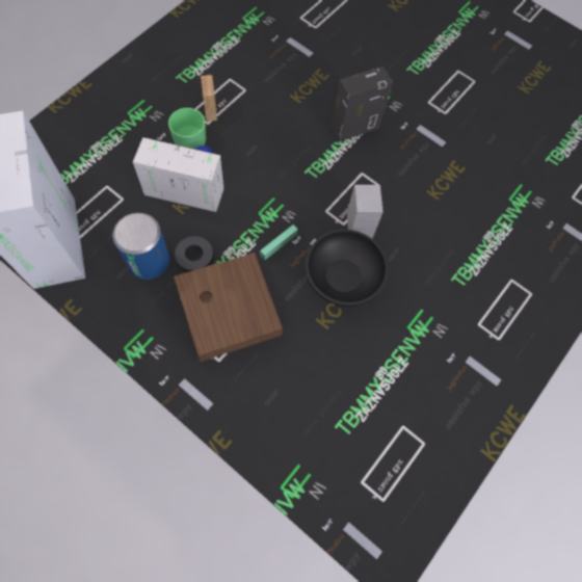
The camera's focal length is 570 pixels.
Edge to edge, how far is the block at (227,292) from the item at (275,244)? about 0.016 metres
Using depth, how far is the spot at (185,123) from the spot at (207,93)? about 0.079 metres
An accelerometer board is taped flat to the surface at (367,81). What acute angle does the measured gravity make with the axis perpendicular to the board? about 0 degrees
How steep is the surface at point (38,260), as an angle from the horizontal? about 90 degrees
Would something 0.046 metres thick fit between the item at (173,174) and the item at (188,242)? yep
